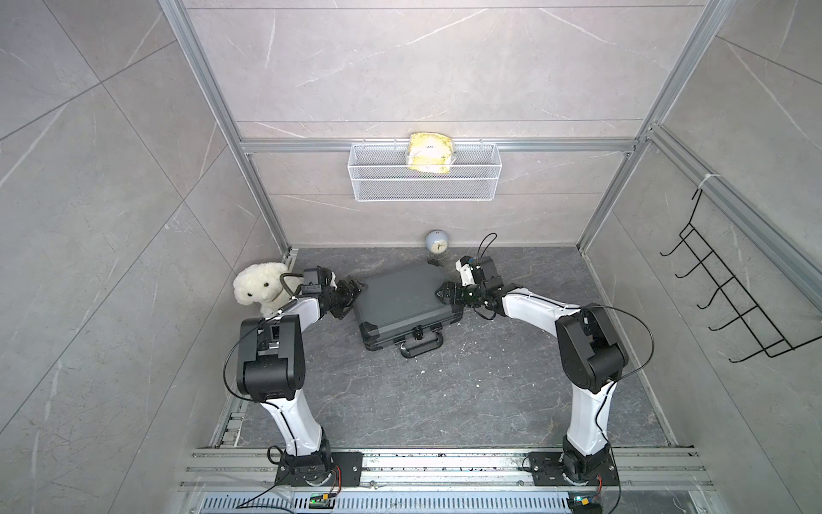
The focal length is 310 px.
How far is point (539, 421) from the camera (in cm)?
82.7
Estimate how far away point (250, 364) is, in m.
0.51
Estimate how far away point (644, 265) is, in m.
0.95
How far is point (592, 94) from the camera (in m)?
0.85
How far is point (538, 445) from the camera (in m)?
0.79
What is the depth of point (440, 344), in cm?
95.7
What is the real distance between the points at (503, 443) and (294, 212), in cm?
100.0
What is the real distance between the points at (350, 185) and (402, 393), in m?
0.61
